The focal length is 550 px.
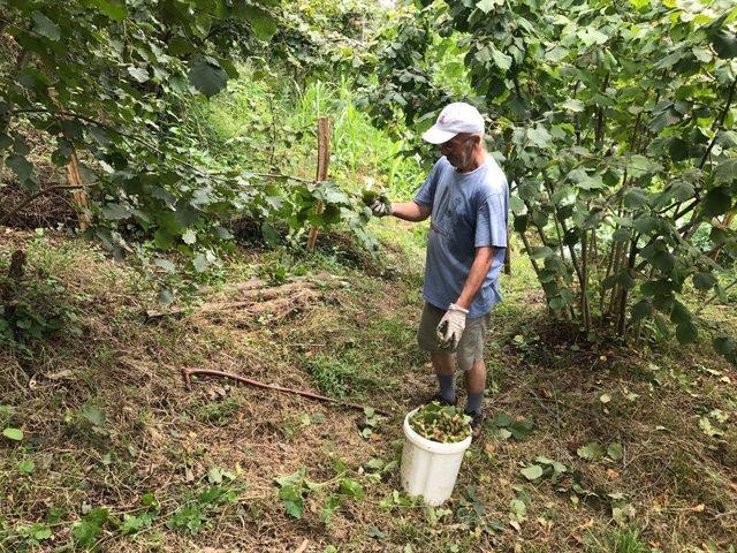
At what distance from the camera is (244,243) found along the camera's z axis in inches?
199

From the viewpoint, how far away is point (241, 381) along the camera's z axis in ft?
10.6

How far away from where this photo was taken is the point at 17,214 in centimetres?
400

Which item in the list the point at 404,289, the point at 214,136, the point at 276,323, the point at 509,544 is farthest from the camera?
the point at 214,136

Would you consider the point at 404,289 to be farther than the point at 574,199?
Yes

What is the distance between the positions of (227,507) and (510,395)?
1.99 m

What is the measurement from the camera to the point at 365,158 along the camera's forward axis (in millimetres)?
7828

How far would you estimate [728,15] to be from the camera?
91.7 inches

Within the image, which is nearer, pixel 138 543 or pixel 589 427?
pixel 138 543

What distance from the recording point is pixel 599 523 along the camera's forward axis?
2721 mm

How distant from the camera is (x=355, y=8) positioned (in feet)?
27.6

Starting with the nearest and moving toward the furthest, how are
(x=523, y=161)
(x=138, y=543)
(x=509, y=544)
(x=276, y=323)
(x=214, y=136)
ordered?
1. (x=138, y=543)
2. (x=509, y=544)
3. (x=523, y=161)
4. (x=276, y=323)
5. (x=214, y=136)

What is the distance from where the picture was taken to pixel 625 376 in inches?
147

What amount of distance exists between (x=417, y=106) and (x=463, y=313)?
2.01m

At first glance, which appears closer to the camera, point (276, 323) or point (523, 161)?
point (523, 161)

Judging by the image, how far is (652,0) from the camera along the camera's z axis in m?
3.14

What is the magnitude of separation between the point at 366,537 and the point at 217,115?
5.82m

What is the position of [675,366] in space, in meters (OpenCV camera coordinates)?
(2.18, 0.64, 3.91)

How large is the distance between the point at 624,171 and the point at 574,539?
76.5 inches

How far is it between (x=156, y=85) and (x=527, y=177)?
12.9 feet

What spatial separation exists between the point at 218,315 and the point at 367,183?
1.34 meters

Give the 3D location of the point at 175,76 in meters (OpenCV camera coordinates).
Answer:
(-0.85, -0.88, 2.44)

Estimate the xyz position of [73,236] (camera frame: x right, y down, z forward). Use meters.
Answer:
(-2.17, -0.29, 4.04)
